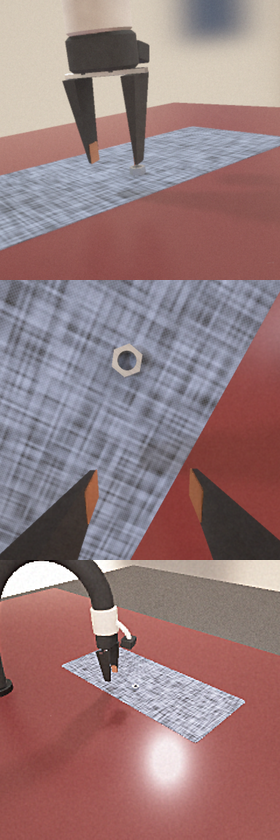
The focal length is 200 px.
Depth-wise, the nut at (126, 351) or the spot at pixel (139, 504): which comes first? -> nut at (126, 351)
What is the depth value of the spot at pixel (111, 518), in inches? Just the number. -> 6.5
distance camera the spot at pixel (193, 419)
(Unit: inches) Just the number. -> 5.9
